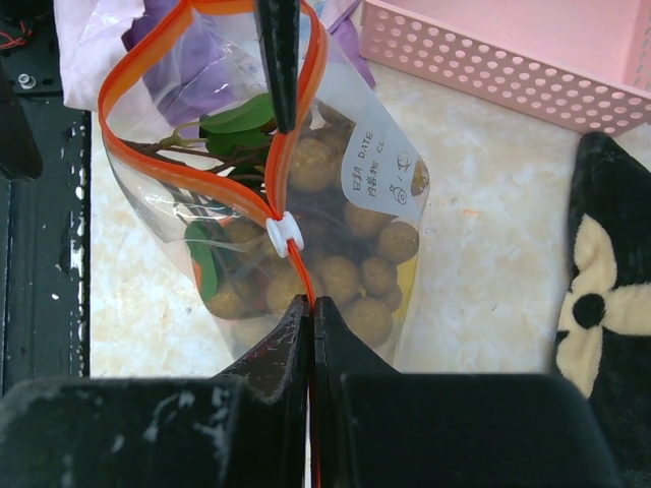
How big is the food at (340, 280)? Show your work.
Actual size: about 2.3 cm
Endpoints: (332, 256), (348, 301)
Size in pixels = sqrt((348 - 332)^2 + (301 - 256)^2) = 48 px
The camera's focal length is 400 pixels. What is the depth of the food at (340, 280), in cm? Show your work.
Distance from the camera = focal length * actual size / size in pixels = 400 * 2.3 / 48 = 19.2 cm
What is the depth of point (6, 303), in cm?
33.9
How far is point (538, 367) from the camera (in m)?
0.356
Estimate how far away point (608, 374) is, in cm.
28.2
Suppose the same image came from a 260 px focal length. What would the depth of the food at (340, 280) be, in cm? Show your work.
Distance from the camera = focal length * actual size / size in pixels = 260 * 2.3 / 48 = 12.5 cm
